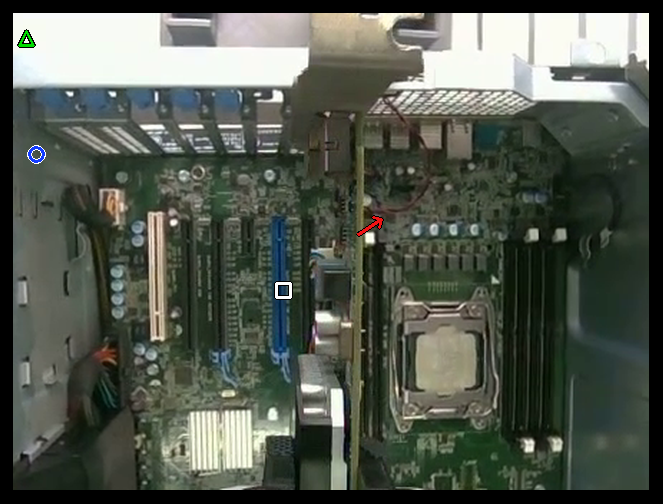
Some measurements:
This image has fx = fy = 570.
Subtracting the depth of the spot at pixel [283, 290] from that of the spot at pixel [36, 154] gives -110mm.
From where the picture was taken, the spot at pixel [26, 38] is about 387mm away.
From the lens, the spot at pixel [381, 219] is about 397mm away.
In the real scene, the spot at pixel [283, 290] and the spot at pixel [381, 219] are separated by 84mm, point to point.
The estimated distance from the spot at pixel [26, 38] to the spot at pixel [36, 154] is 164mm.
